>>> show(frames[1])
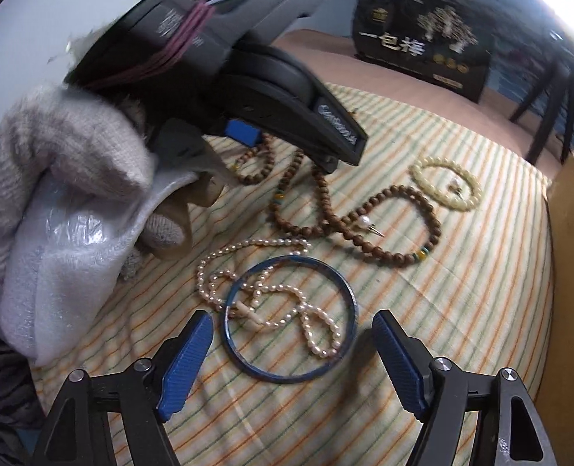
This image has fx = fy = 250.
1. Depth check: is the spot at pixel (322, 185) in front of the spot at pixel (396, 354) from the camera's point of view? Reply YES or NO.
NO.
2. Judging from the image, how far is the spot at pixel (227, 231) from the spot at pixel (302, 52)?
16.3 in.
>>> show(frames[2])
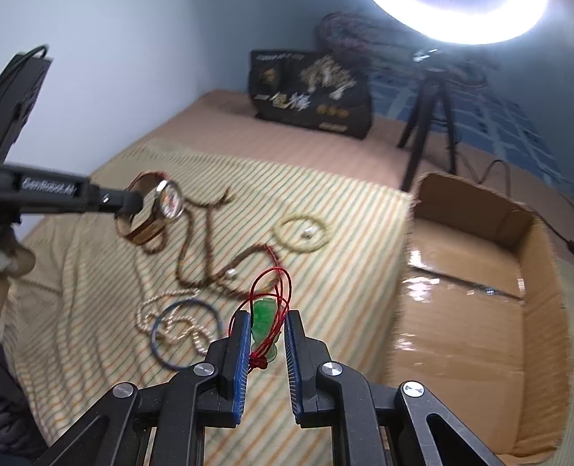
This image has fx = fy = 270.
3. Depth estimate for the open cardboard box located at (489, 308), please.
7.8 in.
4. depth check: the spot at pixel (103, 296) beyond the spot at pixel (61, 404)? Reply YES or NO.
YES.
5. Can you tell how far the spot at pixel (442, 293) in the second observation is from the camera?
8.5 in.
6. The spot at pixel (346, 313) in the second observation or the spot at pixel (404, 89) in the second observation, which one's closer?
The spot at pixel (346, 313) in the second observation.
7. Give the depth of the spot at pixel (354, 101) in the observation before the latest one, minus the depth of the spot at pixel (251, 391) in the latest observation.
2.8 in.
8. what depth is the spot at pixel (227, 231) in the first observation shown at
6.4 in.
